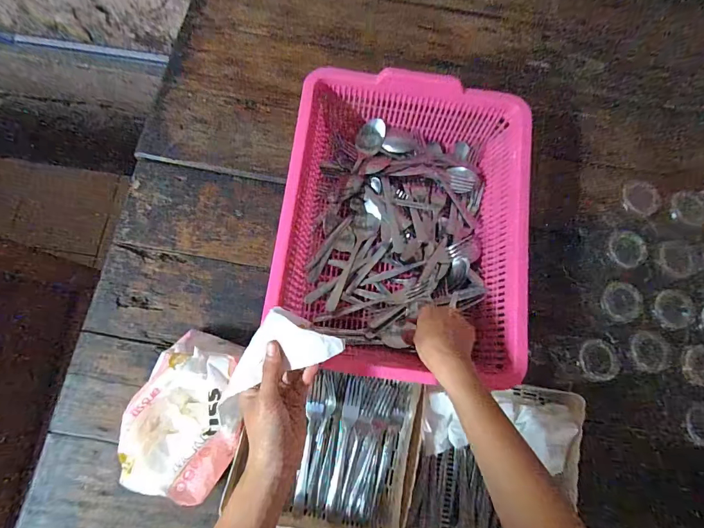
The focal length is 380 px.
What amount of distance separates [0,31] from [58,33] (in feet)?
0.76

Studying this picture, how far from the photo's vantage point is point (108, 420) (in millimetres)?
527

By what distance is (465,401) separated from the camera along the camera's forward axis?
15.62 inches

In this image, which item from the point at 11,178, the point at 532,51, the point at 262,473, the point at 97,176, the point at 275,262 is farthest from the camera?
the point at 97,176

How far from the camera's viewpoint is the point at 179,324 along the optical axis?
559 millimetres

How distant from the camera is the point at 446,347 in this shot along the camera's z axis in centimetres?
43.2

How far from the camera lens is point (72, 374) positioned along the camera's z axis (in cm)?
54.0

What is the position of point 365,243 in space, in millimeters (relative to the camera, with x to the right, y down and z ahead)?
(20, -31, 566)

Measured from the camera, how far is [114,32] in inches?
49.03

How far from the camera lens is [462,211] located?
57.7 cm

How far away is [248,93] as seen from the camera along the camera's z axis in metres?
0.66

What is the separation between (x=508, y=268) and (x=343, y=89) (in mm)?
331

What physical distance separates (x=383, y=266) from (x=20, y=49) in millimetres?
1686

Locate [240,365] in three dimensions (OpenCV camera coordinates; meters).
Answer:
(-0.108, 0.099, 0.373)

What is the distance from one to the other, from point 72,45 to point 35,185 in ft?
1.82

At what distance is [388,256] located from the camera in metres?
0.57

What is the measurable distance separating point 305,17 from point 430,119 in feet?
1.13

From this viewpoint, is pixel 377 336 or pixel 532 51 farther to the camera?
pixel 532 51

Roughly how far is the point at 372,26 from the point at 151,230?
538mm

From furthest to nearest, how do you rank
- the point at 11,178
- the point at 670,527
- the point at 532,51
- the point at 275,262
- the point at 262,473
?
the point at 11,178 → the point at 532,51 → the point at 670,527 → the point at 275,262 → the point at 262,473

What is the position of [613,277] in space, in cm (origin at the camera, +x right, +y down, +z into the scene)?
(35.4, 1.8, 52.3)

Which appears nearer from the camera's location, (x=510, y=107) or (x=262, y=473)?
(x=262, y=473)

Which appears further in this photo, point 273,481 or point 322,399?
point 322,399
